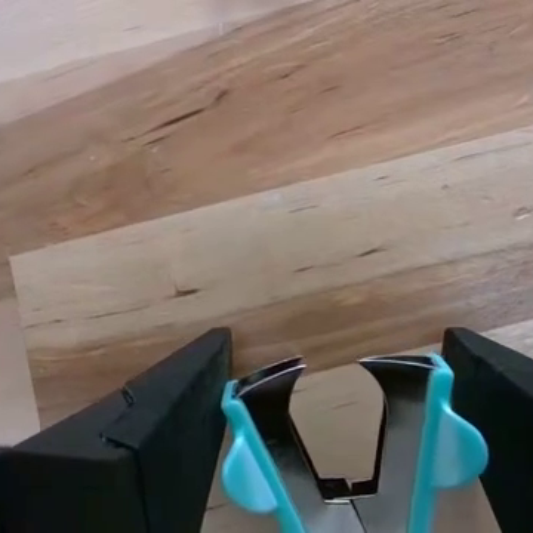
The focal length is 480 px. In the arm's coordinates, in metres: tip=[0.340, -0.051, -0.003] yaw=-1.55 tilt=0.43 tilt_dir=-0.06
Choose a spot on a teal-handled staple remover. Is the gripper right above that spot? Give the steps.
Teal-handled staple remover: pixel (407, 443)
Going straight down, the gripper lands at: (336, 354)
Error right in the picture: about 0.010 m
Error up in the picture: about -0.013 m
Picture right, in the arm's axes = (cos(yaw), sin(yaw)) = (cos(-1.55), sin(-1.55)) = (0.021, -1.000)
Picture up, in the arm's axes = (-sin(yaw), cos(yaw)) = (1.000, 0.021)
Move = error right * picture right + error up * picture up = 0.010 * (0.021, -1.000) + (-0.013) * (1.000, 0.021) = (-0.013, -0.010) m
Target = tip + move = (0.340, -0.051) + (-0.013, -0.010) = (0.327, -0.061) m
Length of the move = sqrt((-0.013)^2 + (-0.010)^2) = 0.016 m
Lined up (within 0.02 m)? 0.016 < 0.02, so yes
